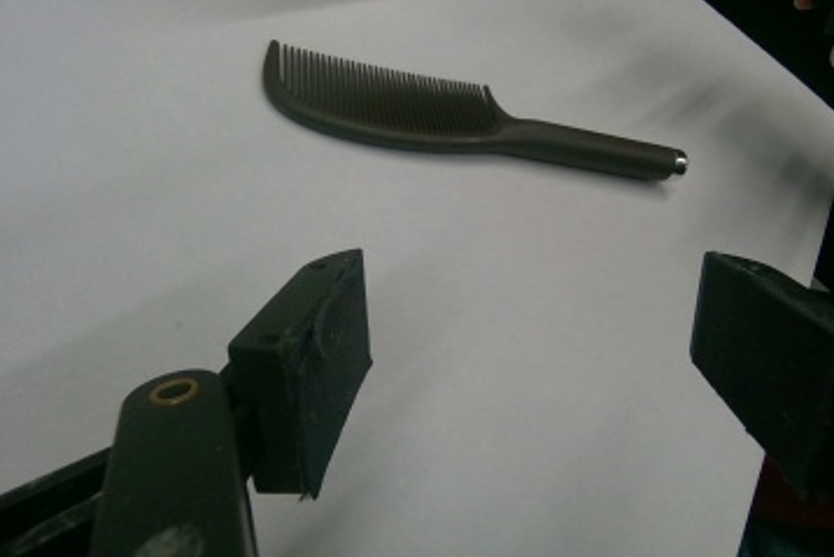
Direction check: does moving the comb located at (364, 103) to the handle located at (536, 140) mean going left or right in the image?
right
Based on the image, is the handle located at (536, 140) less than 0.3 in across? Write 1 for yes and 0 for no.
0
